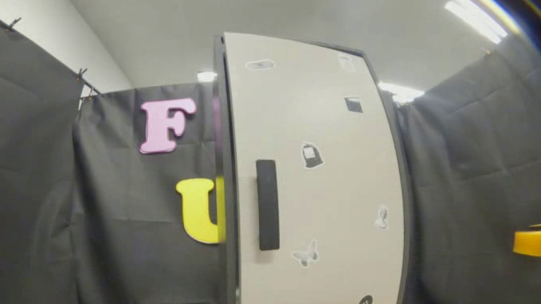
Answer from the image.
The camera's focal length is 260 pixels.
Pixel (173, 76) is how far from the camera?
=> Around 305.8 cm.
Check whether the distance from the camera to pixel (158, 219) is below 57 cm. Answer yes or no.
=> No.
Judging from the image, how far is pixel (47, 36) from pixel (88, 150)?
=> Around 121.5 cm.
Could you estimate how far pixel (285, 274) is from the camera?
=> Around 37.2 cm.
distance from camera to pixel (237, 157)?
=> Around 42.4 cm.
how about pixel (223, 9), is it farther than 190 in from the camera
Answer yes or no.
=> No.
